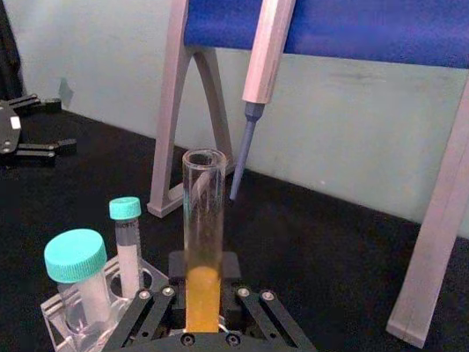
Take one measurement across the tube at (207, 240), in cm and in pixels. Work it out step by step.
Real size ~ 1.5 cm
Opposite edges: (184, 240), (222, 240)
Size in pixels = 222 - 184 = 38 px
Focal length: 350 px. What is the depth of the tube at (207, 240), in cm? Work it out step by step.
Distance from the camera = focal length * real size / size in pixels = 350 * 1.5 / 38 = 13.8 cm
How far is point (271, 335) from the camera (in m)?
0.116
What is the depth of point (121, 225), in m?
0.238
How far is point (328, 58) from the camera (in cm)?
41.0
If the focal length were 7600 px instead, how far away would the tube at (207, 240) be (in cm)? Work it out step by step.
Distance from the camera = focal length * real size / size in pixels = 7600 * 1.5 / 38 = 300.0 cm
